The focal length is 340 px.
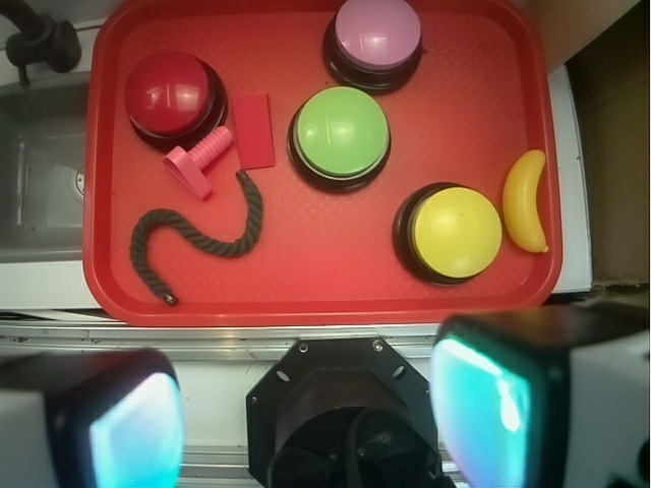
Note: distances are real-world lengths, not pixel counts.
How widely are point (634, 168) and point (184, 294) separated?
40.2cm

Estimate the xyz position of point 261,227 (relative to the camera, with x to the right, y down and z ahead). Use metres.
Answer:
(-0.040, -0.018, 0.287)

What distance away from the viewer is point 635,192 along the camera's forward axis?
0.260 metres

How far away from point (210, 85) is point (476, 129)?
233 millimetres

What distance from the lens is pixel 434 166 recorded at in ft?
0.955

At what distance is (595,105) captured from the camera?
0.288m

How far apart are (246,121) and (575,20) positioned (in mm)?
288

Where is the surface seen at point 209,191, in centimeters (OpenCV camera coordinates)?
(-8.3, -4.7, 27.7)

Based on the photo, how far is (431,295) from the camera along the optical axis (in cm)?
28.7

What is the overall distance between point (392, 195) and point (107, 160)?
25.0 centimetres

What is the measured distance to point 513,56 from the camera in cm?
29.7

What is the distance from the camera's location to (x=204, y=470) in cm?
27.9

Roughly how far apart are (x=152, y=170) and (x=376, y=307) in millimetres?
227

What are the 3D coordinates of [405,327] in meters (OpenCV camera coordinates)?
(0.081, 0.066, 0.280)

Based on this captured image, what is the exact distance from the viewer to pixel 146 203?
0.288 meters

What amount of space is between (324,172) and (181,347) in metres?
0.188

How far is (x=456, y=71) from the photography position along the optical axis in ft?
0.970

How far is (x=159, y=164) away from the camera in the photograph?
0.949 ft
